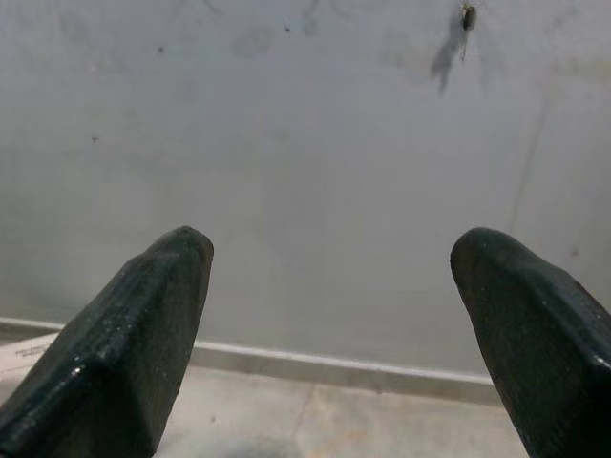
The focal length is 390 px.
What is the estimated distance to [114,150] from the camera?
84.8 cm

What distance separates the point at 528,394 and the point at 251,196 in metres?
0.795

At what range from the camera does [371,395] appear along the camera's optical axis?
3.436 feet

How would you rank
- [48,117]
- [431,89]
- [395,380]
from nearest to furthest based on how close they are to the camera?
[431,89], [48,117], [395,380]

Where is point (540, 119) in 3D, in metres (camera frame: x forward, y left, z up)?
(0.691, -0.430, 0.184)

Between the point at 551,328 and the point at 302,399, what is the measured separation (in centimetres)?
108.0

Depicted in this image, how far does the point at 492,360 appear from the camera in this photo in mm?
83

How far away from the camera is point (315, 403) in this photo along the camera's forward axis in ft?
3.369

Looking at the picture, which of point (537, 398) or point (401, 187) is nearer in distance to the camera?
point (537, 398)

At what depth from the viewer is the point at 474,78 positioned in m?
0.671

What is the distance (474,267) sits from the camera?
91mm

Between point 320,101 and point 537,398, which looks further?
point 320,101

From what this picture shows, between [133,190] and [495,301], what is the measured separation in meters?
0.913

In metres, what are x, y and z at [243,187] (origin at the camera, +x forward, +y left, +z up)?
(0.839, 0.128, 0.075)

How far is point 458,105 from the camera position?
699mm

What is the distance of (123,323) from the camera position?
61 millimetres

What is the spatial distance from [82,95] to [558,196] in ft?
3.270

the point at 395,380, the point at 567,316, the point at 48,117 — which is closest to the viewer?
the point at 567,316

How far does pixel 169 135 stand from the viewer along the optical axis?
0.818 metres

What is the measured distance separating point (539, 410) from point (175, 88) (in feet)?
2.731

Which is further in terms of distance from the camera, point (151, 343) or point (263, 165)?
point (263, 165)

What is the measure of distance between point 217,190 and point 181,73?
9.69 inches

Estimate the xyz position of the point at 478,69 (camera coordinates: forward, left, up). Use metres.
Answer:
(0.662, -0.304, 0.264)
